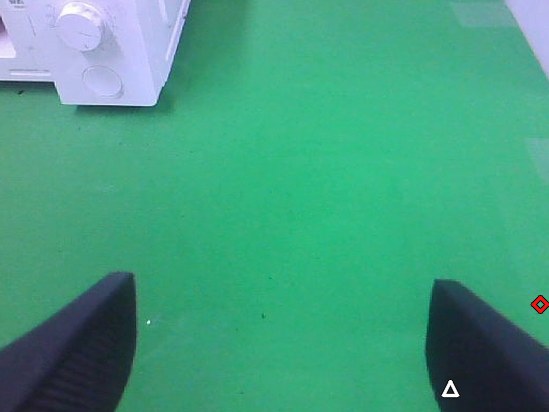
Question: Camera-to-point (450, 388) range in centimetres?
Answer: 11.1

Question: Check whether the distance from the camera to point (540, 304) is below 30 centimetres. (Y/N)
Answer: N

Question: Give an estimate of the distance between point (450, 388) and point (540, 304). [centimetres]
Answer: 34.3

